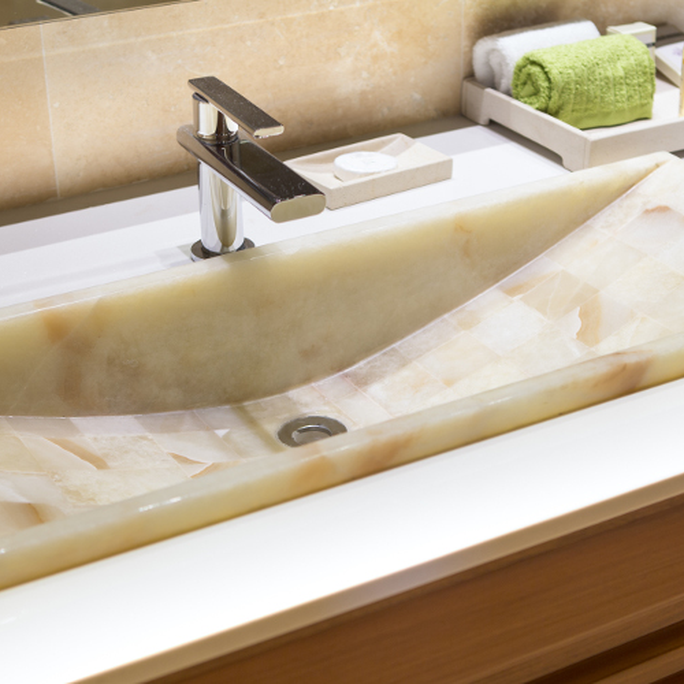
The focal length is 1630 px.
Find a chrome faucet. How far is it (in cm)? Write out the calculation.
Position in the image: (238, 168)
Edges: (207, 77), (252, 245)
Size in the image = sqrt((252 - 207)^2 + (245 - 77)^2) = 174 px
Physical size: about 13.0 cm
Distance from the camera = focal length * physical size / size in the image = 1630 * 13.0 / 174 = 121.8 cm
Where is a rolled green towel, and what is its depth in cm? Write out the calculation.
Position in the image: (590, 81)
Edges: (512, 84), (655, 81)
Size in the image = sqrt((655 - 512)^2 + (84 - 81)^2) = 143 px
Physical size: about 12.7 cm
Distance from the camera = focal length * physical size / size in the image = 1630 * 12.7 / 143 = 144.8 cm
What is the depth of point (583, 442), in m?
1.078
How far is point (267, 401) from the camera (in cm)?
127.0
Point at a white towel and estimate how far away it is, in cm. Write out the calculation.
Position in the image: (517, 45)
Edges: (472, 70), (590, 22)
Size in the image = sqrt((590 - 472)^2 + (70 - 22)^2) = 127 px
Physical size: about 11.6 cm
Distance from the camera = focal length * physical size / size in the image = 1630 * 11.6 / 127 = 148.9 cm
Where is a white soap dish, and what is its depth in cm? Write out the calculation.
Position in the image: (372, 170)
Edges: (292, 168), (452, 160)
Size in the image = sqrt((452 - 292)^2 + (168 - 160)^2) = 160 px
Physical size: about 13.7 cm
Distance from the camera = focal length * physical size / size in the image = 1630 * 13.7 / 160 = 139.6 cm
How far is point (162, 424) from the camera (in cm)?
122.6
